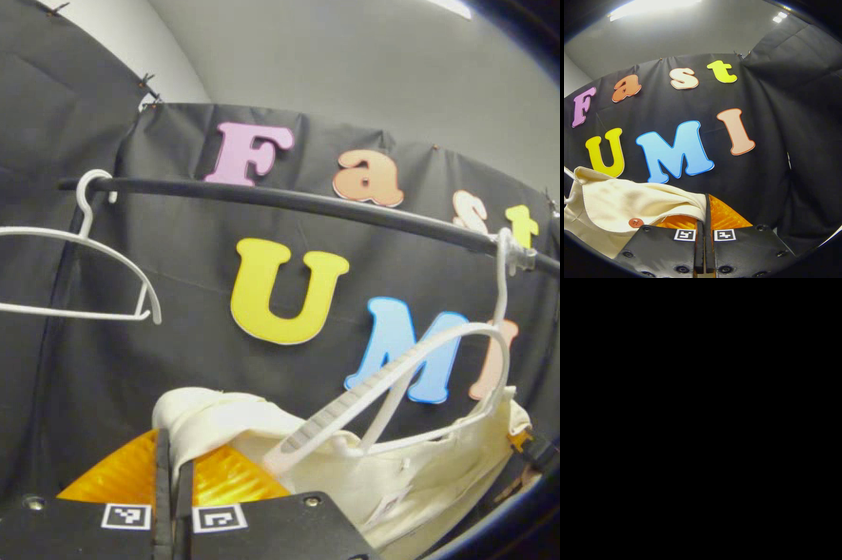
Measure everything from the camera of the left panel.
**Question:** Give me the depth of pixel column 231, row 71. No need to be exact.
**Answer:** 202 centimetres

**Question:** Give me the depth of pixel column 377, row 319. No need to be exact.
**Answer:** 87 centimetres

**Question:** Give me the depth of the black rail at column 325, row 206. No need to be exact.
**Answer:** 27 centimetres

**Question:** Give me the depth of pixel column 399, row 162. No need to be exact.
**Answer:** 100 centimetres

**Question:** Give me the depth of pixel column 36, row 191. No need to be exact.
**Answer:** 62 centimetres

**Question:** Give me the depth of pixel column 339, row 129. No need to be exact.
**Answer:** 103 centimetres

